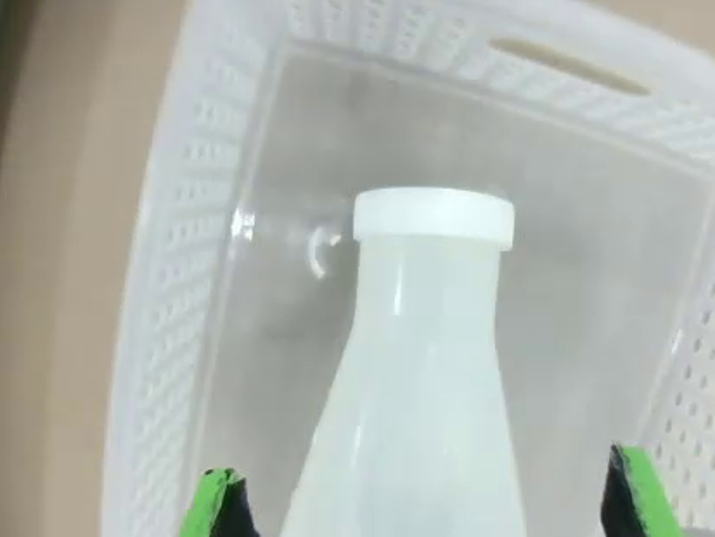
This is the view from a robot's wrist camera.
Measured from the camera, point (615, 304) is 24 centimeters away.
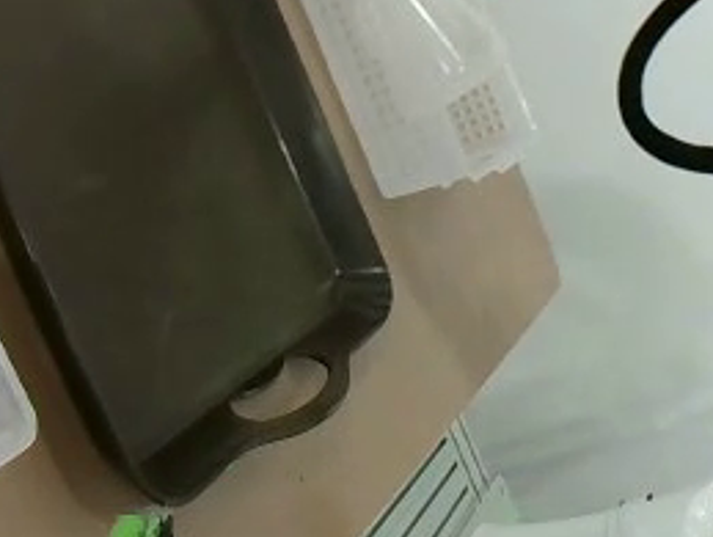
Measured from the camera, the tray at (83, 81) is 47 centimeters away.
